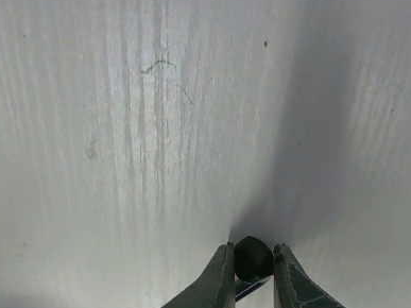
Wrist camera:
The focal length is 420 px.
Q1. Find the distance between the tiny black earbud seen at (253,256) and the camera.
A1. Roughly 0.149 m

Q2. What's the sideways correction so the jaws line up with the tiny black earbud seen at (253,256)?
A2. Left 0.001 m

